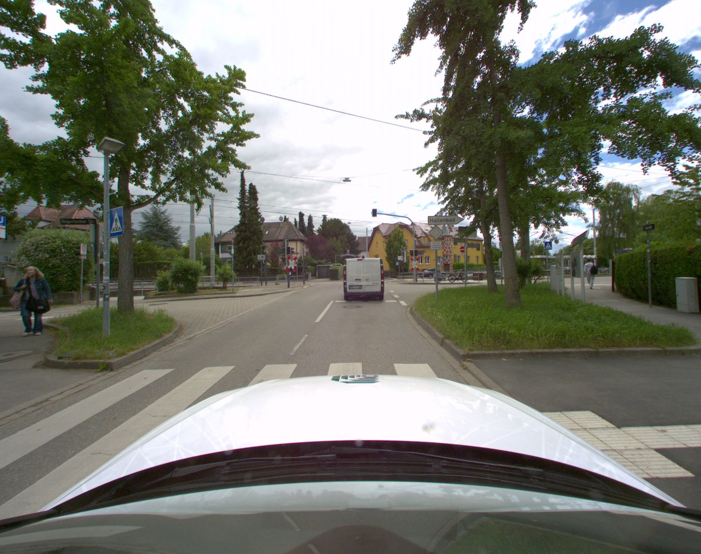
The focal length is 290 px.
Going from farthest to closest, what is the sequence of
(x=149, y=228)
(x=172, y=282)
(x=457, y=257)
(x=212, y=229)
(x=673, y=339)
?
(x=457, y=257) > (x=149, y=228) > (x=212, y=229) > (x=172, y=282) > (x=673, y=339)

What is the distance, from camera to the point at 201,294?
18.1 meters

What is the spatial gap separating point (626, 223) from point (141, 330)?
61.6 meters

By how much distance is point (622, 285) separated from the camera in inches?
522

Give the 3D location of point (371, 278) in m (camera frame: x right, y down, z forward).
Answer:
(0.90, 0.07, 12.47)

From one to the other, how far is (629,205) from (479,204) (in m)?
46.6

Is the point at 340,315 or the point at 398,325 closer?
the point at 398,325

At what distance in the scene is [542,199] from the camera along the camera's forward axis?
468 inches

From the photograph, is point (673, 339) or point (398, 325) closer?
point (673, 339)

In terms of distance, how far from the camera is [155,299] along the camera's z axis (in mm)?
16649

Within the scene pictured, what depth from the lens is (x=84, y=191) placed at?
7.70 meters

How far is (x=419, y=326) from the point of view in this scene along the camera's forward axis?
7.31 m

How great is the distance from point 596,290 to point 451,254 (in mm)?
43621

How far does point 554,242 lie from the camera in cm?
1995

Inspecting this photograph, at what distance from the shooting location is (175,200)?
976 centimetres

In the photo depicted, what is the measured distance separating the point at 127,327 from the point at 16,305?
273cm

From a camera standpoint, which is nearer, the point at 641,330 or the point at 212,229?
the point at 641,330

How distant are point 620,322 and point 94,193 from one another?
494 inches

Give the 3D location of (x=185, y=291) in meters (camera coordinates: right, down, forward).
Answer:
(-10.35, 0.86, 18.08)

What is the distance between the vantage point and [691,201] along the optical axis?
53.9 ft

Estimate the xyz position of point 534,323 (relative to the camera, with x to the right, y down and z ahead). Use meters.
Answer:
(3.25, 0.80, 5.10)

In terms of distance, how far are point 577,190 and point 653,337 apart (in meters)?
9.72

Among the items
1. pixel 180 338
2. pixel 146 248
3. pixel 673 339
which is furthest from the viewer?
pixel 146 248
